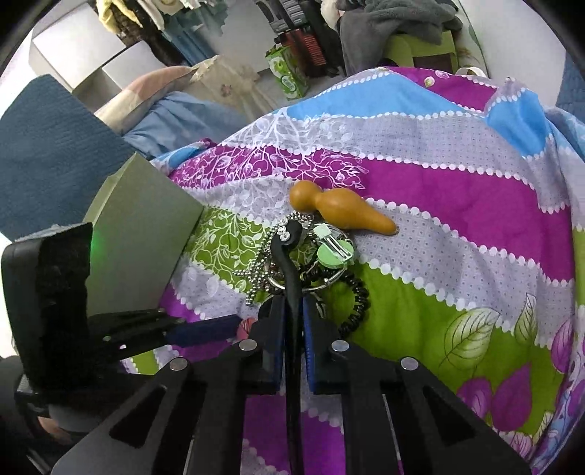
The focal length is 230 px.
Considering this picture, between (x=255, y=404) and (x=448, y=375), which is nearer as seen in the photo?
(x=448, y=375)

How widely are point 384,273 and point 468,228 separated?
0.244 feet

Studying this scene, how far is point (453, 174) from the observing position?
0.142m

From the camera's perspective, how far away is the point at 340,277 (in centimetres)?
14.7

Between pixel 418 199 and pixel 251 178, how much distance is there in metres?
0.150

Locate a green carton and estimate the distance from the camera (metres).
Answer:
(287,73), 1.072 metres

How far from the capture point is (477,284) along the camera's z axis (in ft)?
0.352

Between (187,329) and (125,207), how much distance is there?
134mm

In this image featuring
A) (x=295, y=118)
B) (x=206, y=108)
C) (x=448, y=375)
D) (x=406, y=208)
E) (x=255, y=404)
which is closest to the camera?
(x=448, y=375)

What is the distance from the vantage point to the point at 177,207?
0.226 meters

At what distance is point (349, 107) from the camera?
8.64 inches

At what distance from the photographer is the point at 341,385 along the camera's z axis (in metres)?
0.066

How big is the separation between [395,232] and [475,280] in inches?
2.67

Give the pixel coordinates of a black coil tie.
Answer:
(356, 303)

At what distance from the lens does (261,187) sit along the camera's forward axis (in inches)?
8.10

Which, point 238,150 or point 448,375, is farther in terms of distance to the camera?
point 238,150

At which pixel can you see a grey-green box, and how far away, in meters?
[146, 249], 0.201 meters

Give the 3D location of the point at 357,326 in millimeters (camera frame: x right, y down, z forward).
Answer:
(41, 50, 127)

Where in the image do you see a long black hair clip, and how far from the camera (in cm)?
[290,263], 13.8 cm

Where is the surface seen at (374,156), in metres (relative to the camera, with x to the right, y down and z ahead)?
(0.078, -0.082, 0.188)

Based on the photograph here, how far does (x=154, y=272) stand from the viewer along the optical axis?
213 millimetres
